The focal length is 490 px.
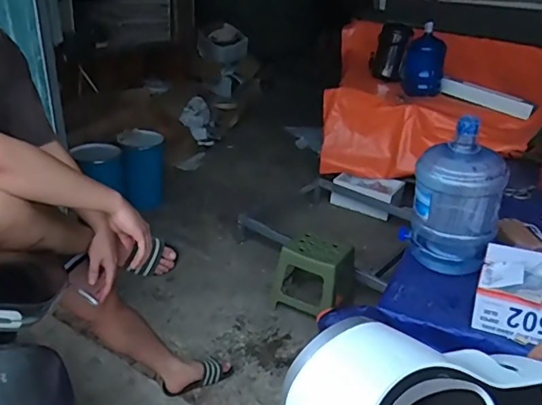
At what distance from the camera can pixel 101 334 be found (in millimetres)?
1511

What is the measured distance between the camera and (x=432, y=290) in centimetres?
149.0

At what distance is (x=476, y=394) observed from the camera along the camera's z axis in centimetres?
47.1

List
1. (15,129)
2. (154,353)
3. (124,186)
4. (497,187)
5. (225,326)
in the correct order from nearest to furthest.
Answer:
1. (15,129)
2. (497,187)
3. (154,353)
4. (225,326)
5. (124,186)

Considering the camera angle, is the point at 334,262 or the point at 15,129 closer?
the point at 15,129

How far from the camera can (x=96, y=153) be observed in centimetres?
267.0

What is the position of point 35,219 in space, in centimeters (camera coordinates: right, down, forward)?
(-43.9, 3.1, 91.0)

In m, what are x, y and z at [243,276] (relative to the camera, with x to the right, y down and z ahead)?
(-0.143, 0.386, 2.530)

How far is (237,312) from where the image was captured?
2.116 m

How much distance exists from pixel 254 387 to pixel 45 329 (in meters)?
0.864

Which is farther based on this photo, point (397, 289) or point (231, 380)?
point (231, 380)

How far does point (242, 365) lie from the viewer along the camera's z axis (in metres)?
1.825

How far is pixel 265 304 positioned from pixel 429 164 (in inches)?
42.37

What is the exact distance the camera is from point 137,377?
1.799 m

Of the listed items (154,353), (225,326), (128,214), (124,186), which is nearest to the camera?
(128,214)

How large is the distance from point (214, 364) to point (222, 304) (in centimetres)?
45.0

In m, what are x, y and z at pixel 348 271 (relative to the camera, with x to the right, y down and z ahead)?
(0.349, 0.312, 2.206)

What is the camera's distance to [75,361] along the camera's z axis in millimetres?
1884

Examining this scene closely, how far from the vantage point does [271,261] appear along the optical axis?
8.453ft

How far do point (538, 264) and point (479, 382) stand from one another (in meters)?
0.975

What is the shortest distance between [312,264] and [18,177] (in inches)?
53.98

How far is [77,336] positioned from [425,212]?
4.789 feet

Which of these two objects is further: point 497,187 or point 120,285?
point 120,285
